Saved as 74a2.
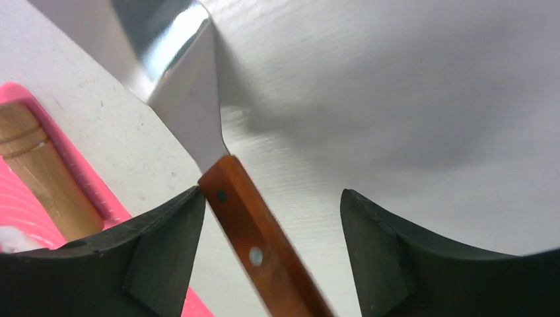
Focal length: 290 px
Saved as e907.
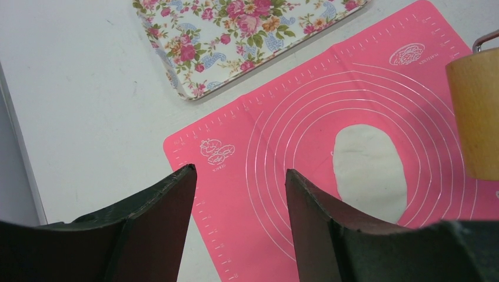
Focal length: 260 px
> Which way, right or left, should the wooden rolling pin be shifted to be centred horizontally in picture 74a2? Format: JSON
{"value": "right"}
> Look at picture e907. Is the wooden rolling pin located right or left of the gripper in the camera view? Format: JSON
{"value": "right"}
